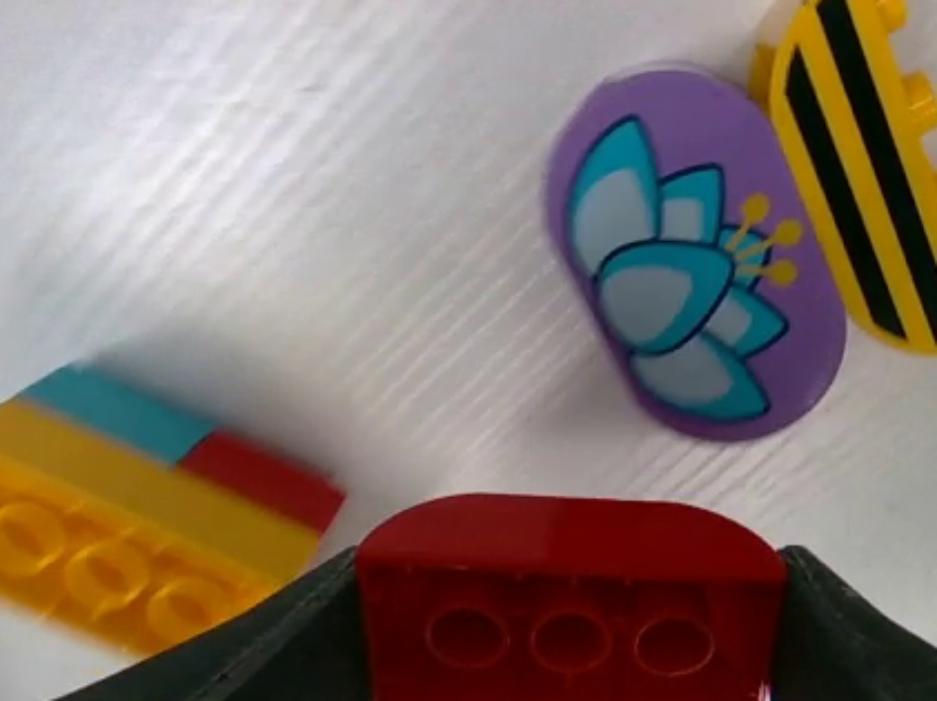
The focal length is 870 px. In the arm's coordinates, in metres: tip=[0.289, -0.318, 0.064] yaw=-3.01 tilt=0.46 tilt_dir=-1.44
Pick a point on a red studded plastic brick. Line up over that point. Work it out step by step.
Red studded plastic brick: at (564, 635)
Going straight down, the gripper lands at: (562, 568)
Error right in the picture ≈ 0.001 m
Error up in the picture ≈ 0.002 m
Picture right, in the arm's axes = (cos(yaw), sin(yaw)) = (cos(-3.01), sin(-3.01)) = (-0.991, -0.131)
Picture up, in the arm's axes = (-sin(yaw), cos(yaw)) = (0.131, -0.991)
Move = error right × picture right + error up × picture up = 0.001 × (-0.991, -0.131) + 0.002 × (0.131, -0.991) = (-0.001, -0.002) m
Target = tip + move = (0.289, -0.318) + (-0.001, -0.002) = (0.288, -0.320) m
Length of the move = √((-0.001)² + (-0.002)²) = 0.002 m
Lined up to begin with (within 0.02 m)? 0.002 < 0.02, so yes
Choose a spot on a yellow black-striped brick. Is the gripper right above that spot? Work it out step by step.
Yellow black-striped brick: at (875, 156)
Going straight down, the gripper lands at: (562, 568)
Error right in the picture ≈ 0.047 m
Error up in the picture ≈ 0.066 m
Picture right, in the arm's axes = (cos(yaw), sin(yaw)) = (cos(-3.01), sin(-3.01)) = (-0.991, -0.131)
Picture up, in the arm's axes = (-sin(yaw), cos(yaw)) = (0.131, -0.991)
Move = error right × picture right + error up × picture up = 0.047 × (-0.991, -0.131) + 0.066 × (0.131, -0.991) = (-0.038, -0.072) m
Target = tip + move = (0.289, -0.318) + (-0.038, -0.072) = (0.251, -0.390) m
Length of the move = √((-0.038)² + (-0.072)²) = 0.081 m
Lined up (within 0.02 m)? 0.081 ≥ 0.02, so no
